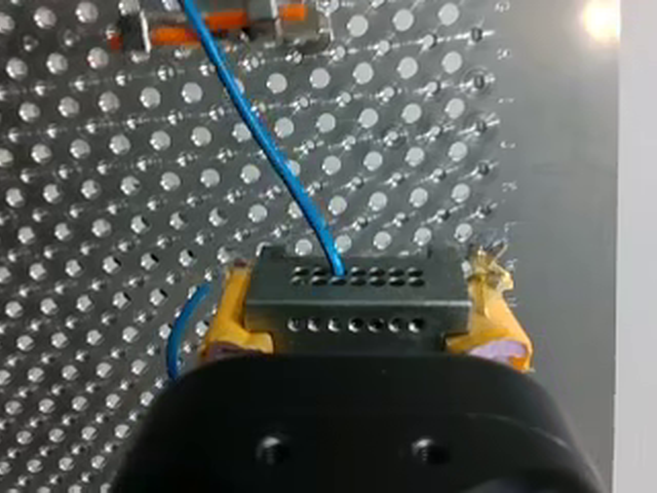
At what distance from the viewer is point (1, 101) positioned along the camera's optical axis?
30.3cm

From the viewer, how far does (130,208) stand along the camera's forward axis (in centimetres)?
31.5

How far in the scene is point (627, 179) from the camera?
292 millimetres

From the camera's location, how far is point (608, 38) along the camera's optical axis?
0.267 metres

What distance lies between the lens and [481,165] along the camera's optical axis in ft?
0.957

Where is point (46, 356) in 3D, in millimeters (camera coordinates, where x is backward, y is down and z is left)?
(-351, 61, 157)

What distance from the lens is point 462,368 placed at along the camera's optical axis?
85 mm

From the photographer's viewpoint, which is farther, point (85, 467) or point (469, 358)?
point (85, 467)

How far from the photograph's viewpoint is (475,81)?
0.278 meters

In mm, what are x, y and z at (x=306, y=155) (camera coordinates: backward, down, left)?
(-297, -44, 10)

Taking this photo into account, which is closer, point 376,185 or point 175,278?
point 376,185

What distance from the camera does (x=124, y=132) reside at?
0.992 feet

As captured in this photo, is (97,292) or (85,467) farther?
(85,467)

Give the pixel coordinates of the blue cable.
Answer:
[272, 144]

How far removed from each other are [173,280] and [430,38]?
0.177m

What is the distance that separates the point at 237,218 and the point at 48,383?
150mm

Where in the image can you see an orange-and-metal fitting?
(239, 21)

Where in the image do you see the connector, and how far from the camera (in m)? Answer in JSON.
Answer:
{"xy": [358, 298], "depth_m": 0.118}

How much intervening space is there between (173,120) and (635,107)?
218 millimetres

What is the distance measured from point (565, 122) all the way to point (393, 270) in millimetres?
191
